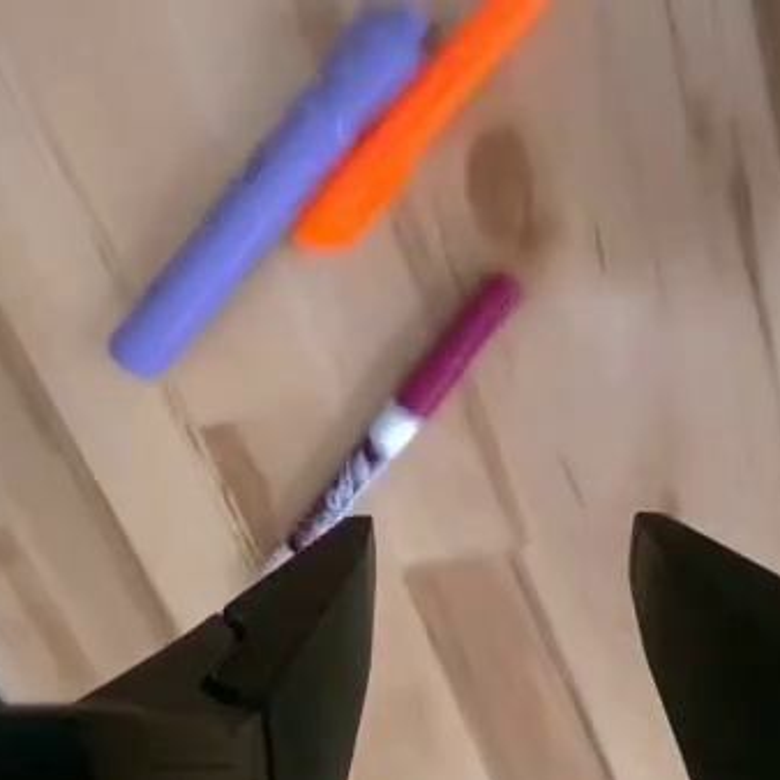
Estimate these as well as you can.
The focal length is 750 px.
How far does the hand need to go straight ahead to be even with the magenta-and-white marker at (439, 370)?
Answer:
98 millimetres.
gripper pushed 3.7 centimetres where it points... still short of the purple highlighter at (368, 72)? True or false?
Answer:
True.
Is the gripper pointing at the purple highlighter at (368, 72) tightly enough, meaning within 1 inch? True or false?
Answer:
False.
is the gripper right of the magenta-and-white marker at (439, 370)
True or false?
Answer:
True.
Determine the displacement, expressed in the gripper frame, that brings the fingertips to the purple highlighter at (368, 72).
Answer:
Left 27 millimetres, up 69 millimetres, forward 92 millimetres.
